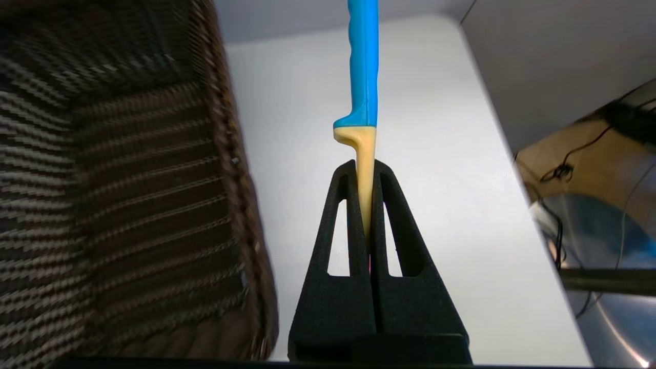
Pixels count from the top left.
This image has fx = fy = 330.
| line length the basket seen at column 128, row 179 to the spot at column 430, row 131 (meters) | 0.30 |
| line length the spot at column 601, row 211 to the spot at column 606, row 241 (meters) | 0.09 |
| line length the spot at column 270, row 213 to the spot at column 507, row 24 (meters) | 0.40 |
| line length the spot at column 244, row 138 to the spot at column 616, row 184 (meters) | 1.21 |
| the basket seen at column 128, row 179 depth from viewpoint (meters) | 0.30 |
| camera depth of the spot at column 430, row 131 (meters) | 0.36 |
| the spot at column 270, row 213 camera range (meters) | 0.32 |
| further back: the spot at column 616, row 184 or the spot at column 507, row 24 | spot at column 616, row 184 |
